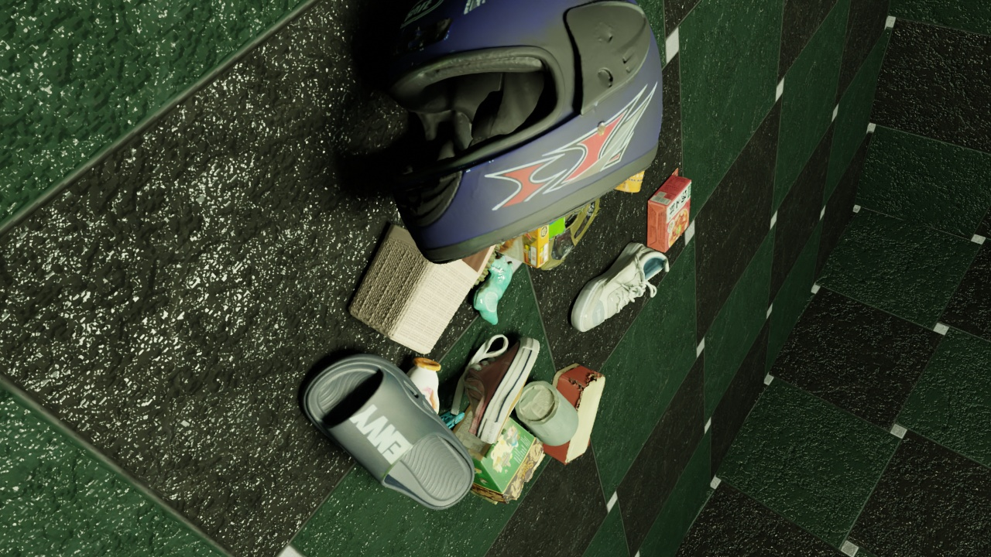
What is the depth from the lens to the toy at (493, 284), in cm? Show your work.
Edges: (503, 254), (482, 318)
Real size parallel to the image plane ≈ 9.2 cm
Apparent size = √((503 − 482)² + (318 − 254)²) = 67 px
Focal length ≈ 710 px
Distance = focal length × real size ÷ apparent size = 710 × 9.2 ÷ 67 = 97.5 cm
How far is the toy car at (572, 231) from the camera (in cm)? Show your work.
Edges: (598, 198), (543, 270)
Real size parallel to the image plane ≈ 13.8 cm
Apparent size = √((598 − 543)² + (270 − 198)²) = 91 px
Distance = focal length × real size ÷ apparent size = 710 × 13.8 ÷ 91 = 107.7 cm
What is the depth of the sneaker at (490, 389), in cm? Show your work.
Edges: (532, 338), (480, 441)
Real size parallel to the image plane ≈ 16.5 cm
Apparent size = √((532 − 480)² + (441 − 338)²) = 115 px
Distance = focal length × real size ÷ apparent size = 710 × 16.5 ÷ 115 = 101.9 cm
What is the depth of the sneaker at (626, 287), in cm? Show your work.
Edges: (577, 330), (660, 251)
Real size parallel to the image plane ≈ 20.5 cm
Apparent size = √((660 − 577)² + (330 − 251)²) = 115 px
Distance = focal length × real size ÷ apparent size = 710 × 20.5 ÷ 115 = 126.6 cm
